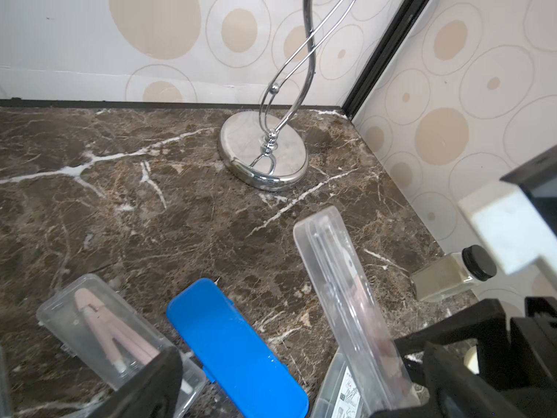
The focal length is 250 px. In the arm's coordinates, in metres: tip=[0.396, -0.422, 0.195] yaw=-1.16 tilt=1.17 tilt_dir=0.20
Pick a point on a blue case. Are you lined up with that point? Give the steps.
Blue case: at (239, 362)
Spot straight below the gripper: (218, 395)
Offset right in the image ~ 0.011 m
Offset up in the image ~ 0.023 m
Image right, in the arm's axes = (cos(yaw), sin(yaw)) = (cos(-1.16), sin(-1.16)) = (0.399, -0.917)
Image up, in the arm's axes = (-sin(yaw), cos(yaw)) = (0.917, 0.399)
Move = offset right * image right + offset up * image up = 0.011 * (0.399, -0.917) + 0.023 * (0.917, 0.399) = (0.025, -0.001) m
Goal = tip + move = (0.396, -0.422) + (0.025, -0.001) = (0.421, -0.423) m
Distance to move = sqrt(0.025**2 + (-0.001)**2) = 0.025 m
Lined up (within 0.02 m)? 0.025 >= 0.02, so no
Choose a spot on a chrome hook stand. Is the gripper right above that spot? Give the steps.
Chrome hook stand: at (252, 143)
Spot straight below the gripper: (218, 395)
Offset right in the image ~ -0.014 m, after correcting for the viewing angle (in raw pixels, the point is right of the landing spot)
Offset up in the image ~ 0.294 m
Image right, in the arm's axes = (cos(yaw), sin(yaw)) = (cos(-1.16), sin(-1.16)) = (0.399, -0.917)
Image up, in the arm's axes = (-sin(yaw), cos(yaw)) = (0.917, 0.399)
Move = offset right * image right + offset up * image up = -0.014 * (0.399, -0.917) + 0.294 * (0.917, 0.399) = (0.264, 0.130) m
Goal = tip + move = (0.396, -0.422) + (0.264, 0.130) = (0.660, -0.292) m
Distance to move = sqrt(0.264**2 + 0.130**2) = 0.294 m
Lined up (within 0.02 m)? 0.294 >= 0.02, so no
